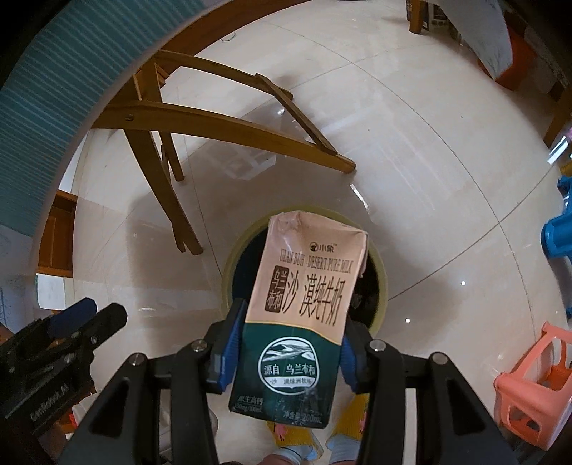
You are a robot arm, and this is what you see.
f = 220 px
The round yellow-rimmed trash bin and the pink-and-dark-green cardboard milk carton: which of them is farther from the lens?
the round yellow-rimmed trash bin
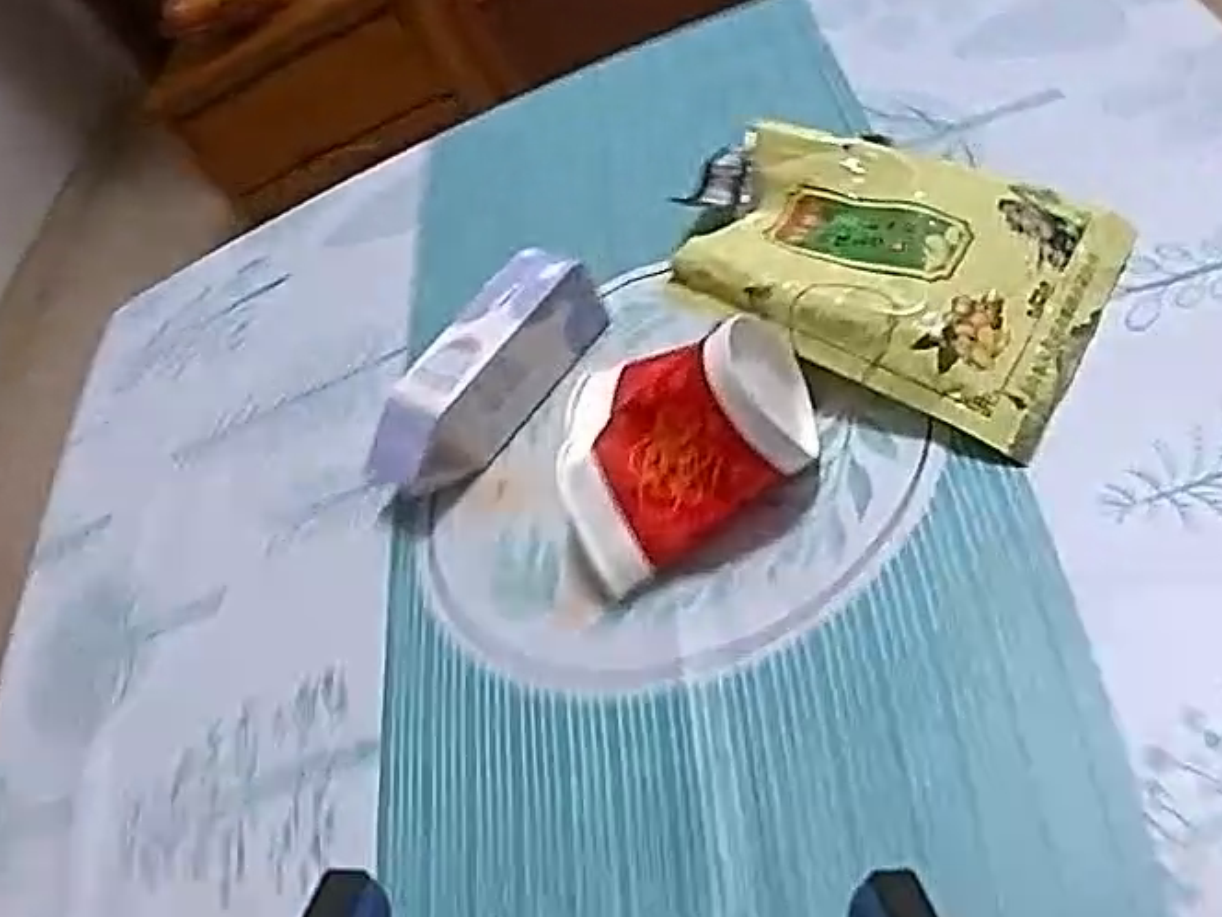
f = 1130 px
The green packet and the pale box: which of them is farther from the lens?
the pale box
